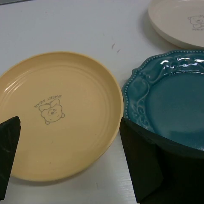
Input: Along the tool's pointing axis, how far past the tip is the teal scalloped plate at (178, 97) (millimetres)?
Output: 71 millimeters.
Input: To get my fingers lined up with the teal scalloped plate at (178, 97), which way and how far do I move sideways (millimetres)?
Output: From here, 149 millimeters to the right.
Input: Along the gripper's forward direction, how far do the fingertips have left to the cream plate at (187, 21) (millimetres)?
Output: The cream plate at (187, 21): 244 millimeters.
